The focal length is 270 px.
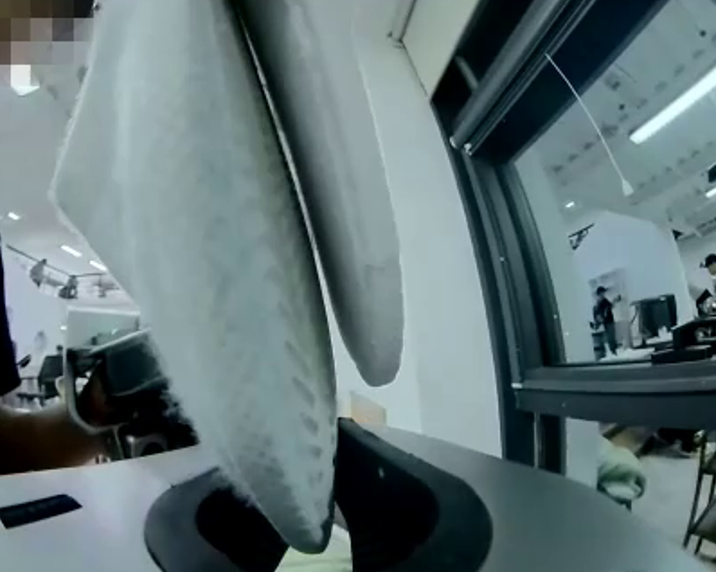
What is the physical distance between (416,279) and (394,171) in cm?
34.5

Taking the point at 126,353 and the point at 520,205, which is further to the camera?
the point at 520,205

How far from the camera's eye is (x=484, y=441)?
0.665 metres

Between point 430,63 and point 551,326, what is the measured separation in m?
0.984

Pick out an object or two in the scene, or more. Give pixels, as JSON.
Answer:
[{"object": "slipper", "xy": [214, 193]}]

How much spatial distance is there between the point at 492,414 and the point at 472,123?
85.5 cm

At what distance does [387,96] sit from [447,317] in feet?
2.668

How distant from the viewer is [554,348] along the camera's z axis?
0.703 meters

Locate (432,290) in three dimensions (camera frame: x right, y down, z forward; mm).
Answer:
(203, 12, 735)

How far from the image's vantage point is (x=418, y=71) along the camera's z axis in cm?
94.1

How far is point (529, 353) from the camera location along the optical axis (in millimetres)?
685

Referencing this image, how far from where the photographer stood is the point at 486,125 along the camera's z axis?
0.729 meters

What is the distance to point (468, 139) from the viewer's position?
810 millimetres

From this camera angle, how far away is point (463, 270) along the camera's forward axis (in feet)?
2.526

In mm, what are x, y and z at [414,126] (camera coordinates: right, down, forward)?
(209, -555, 880)

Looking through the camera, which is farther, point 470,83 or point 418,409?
point 470,83

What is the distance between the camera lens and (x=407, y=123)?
34.59 inches

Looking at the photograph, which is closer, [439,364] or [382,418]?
[439,364]
